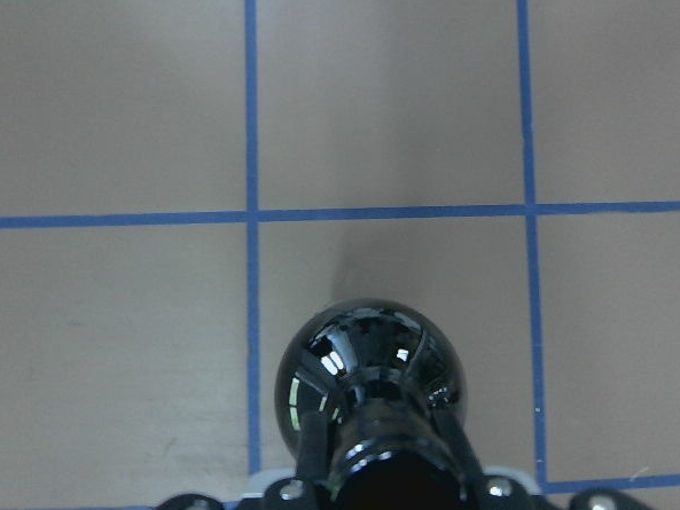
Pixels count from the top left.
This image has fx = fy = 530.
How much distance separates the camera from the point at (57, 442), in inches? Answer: Estimated at 16.7 inches.
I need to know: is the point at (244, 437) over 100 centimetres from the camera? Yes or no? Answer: No
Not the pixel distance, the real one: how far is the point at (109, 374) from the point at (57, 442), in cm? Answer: Around 6.7 centimetres, point to point.
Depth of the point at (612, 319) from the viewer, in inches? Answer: About 18.4 inches from the camera.
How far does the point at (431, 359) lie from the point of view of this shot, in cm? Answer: That's 18.1 centimetres.
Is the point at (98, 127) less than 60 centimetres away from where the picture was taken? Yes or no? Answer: Yes
